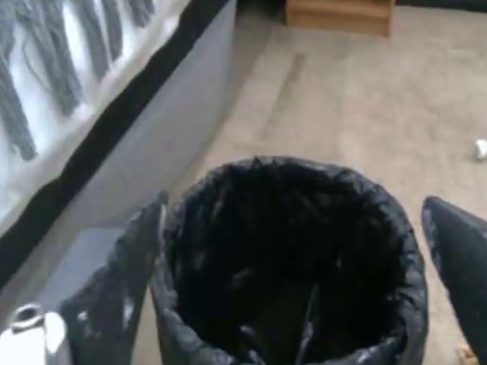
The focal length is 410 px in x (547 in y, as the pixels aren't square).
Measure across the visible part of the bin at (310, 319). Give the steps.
Actual size ≈ 23.0 cm
Edges: (155, 319), (428, 319)
Size in the image = 428 − 155 = 273 px
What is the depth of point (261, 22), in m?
1.604
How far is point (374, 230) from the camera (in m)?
0.445
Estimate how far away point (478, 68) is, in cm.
131.4
